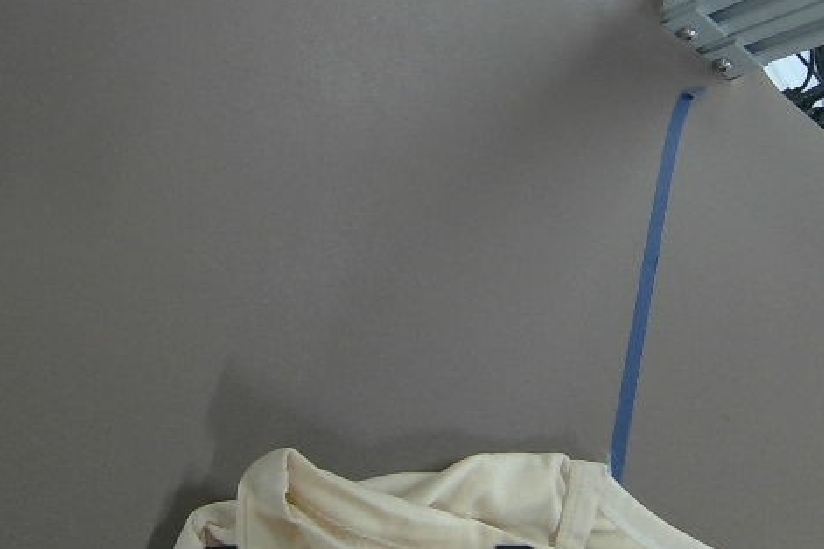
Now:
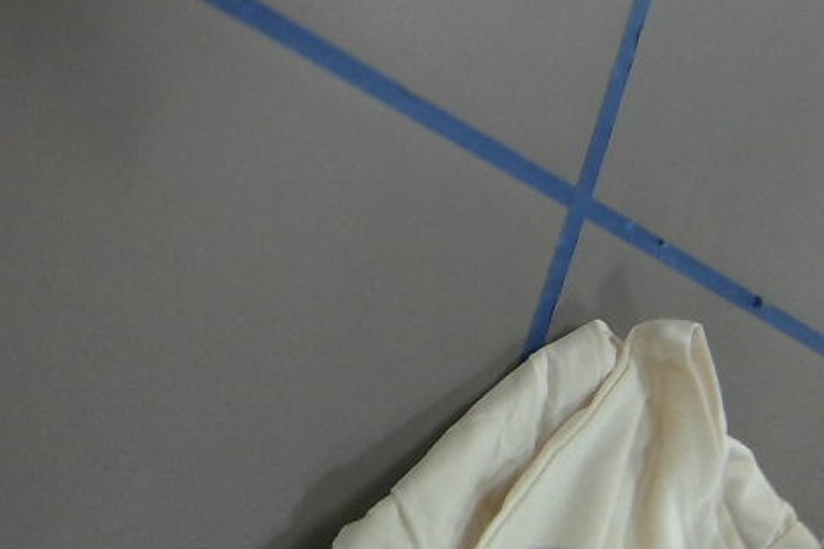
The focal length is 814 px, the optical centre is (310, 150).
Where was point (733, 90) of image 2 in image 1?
out of view
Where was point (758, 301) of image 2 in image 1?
out of view
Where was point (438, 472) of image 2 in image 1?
out of view
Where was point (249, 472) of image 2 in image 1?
out of view
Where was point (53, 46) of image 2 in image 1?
out of view
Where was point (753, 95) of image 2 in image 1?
out of view
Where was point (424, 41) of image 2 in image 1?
out of view
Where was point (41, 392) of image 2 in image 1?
out of view
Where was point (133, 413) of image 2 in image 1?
out of view
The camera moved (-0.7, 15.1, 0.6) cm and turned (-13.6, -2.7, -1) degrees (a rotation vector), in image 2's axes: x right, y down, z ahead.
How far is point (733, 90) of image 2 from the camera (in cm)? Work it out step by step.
Same point in image 1: out of view, so can't triangulate
Depth by eye: about 39.7 cm
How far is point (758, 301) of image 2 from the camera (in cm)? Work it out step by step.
Same point in image 1: out of view, so can't triangulate
Depth by eye: about 39.5 cm
